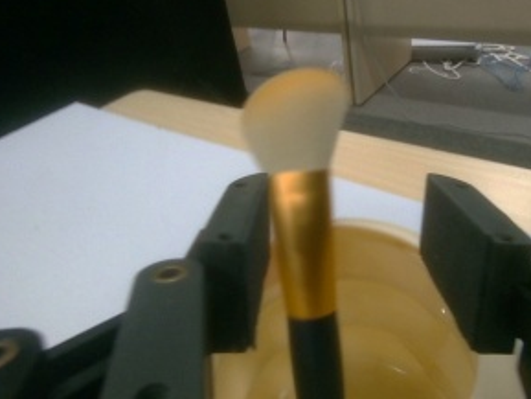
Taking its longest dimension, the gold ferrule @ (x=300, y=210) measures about 0.04 meters.
